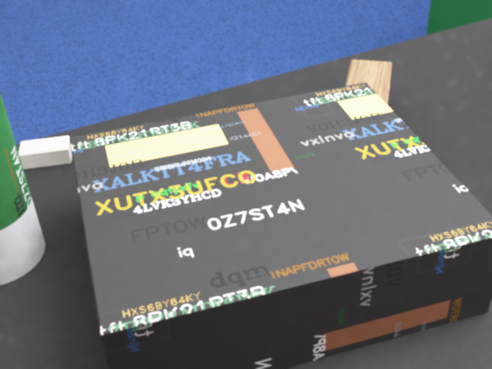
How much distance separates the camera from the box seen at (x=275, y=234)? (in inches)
14 inches

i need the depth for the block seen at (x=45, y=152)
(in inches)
20 inches

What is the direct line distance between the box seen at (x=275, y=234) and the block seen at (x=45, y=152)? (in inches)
9 inches

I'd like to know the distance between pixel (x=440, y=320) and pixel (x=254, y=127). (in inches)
6 inches

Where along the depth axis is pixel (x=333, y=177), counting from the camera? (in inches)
15 inches

